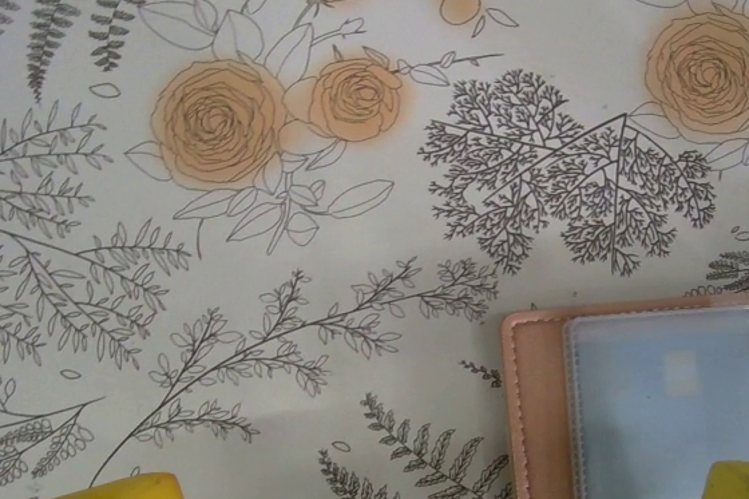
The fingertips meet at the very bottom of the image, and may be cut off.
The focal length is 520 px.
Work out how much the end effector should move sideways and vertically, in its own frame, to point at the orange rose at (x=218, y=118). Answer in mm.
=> 66 millimetres left, 54 millimetres up.
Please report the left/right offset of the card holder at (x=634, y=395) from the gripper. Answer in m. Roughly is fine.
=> 0.05 metres right.
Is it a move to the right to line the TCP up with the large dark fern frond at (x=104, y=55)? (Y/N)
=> N.
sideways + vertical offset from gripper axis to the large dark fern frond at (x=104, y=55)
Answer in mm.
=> 102 millimetres left, 71 millimetres up.
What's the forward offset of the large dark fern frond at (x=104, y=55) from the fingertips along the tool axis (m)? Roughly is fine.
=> Approximately 0.10 metres.
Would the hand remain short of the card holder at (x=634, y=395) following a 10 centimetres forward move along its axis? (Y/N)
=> N.
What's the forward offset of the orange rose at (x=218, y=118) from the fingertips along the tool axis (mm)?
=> Approximately 93 millimetres.
